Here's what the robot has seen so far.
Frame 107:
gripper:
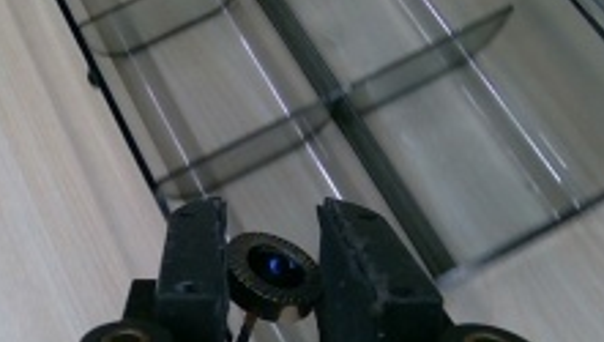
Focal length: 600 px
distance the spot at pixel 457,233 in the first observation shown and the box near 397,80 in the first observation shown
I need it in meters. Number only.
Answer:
0.054
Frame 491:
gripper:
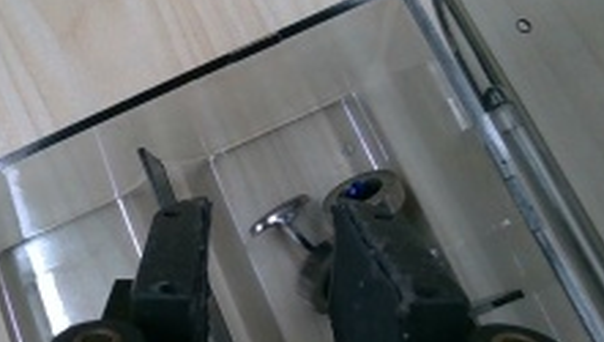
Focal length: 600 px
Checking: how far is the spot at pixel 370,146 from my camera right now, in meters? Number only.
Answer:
0.155
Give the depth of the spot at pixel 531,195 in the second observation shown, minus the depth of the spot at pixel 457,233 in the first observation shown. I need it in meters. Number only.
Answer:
-0.083
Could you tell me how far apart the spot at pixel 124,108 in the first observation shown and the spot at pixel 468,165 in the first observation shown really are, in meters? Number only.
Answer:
0.115
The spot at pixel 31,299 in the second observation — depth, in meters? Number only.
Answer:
0.146
